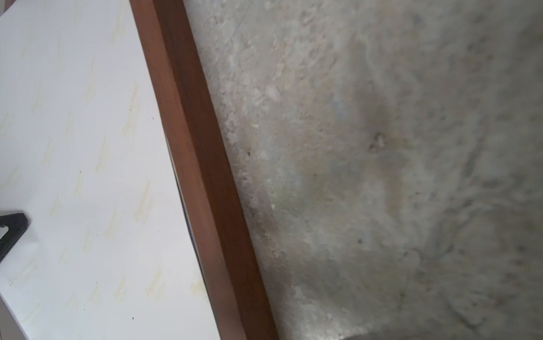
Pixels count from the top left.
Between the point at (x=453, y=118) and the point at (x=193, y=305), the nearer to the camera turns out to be the point at (x=453, y=118).
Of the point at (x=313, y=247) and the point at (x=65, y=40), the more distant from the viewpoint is the point at (x=65, y=40).
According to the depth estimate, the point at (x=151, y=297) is 156mm from the camera.
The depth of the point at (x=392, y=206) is 78mm.
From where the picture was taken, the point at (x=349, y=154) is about 84mm away.
